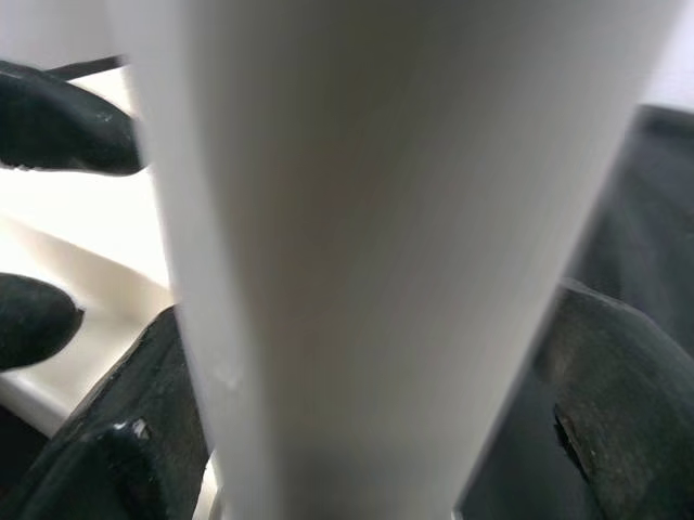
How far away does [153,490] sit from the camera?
0.061 meters

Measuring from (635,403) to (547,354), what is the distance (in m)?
0.018

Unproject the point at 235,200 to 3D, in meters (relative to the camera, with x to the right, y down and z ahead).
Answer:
(-0.013, -0.006, 0.053)

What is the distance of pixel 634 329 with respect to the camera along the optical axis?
6.6 centimetres

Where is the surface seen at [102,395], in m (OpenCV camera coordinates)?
(-0.034, 0.020, 0.061)

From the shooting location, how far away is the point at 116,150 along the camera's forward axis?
10.7 cm

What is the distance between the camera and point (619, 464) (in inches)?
2.46

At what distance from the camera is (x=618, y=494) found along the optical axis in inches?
2.48

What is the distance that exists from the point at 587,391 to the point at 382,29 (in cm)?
6.2

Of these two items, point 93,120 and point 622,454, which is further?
point 93,120

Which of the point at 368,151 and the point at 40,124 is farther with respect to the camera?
the point at 40,124

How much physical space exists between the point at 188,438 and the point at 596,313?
68mm

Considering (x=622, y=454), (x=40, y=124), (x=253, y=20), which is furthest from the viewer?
(x=40, y=124)

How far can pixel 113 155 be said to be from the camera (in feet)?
0.353

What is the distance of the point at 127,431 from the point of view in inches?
2.24

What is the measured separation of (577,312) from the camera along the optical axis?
7.3cm

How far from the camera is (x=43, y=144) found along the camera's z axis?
10.5 centimetres

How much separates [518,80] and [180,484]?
70mm

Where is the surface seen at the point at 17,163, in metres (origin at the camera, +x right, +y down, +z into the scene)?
(-0.081, -0.023, 0.108)

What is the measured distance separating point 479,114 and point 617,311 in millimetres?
45

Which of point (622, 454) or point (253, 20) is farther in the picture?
point (622, 454)

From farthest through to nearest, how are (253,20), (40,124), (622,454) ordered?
(40,124) > (622,454) > (253,20)
